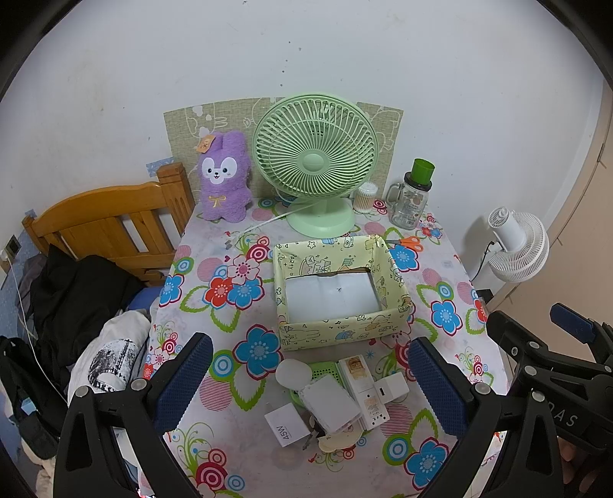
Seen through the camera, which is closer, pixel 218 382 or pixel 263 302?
pixel 218 382

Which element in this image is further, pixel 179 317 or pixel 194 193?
pixel 194 193

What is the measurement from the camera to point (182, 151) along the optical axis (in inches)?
19.64

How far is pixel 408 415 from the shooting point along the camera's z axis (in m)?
0.302

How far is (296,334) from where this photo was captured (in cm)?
31.5

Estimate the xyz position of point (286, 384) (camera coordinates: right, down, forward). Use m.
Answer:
(-0.033, 0.173, 0.316)

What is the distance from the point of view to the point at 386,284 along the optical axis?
0.392 metres

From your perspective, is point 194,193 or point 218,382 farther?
point 194,193

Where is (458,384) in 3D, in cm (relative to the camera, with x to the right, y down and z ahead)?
(5.6, 4.4, 6.8)

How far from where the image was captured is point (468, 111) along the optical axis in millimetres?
437

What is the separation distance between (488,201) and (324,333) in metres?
0.842

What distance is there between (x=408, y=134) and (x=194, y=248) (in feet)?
2.035

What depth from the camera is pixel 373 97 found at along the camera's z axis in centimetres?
44.0

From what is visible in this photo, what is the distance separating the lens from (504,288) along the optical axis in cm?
109.0

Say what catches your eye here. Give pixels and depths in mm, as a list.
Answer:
- empty box [340, 290]: 446 mm

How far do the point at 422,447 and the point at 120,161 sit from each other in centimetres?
96.8

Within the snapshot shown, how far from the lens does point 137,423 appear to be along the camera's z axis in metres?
0.045

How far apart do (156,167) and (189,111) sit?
19.4cm
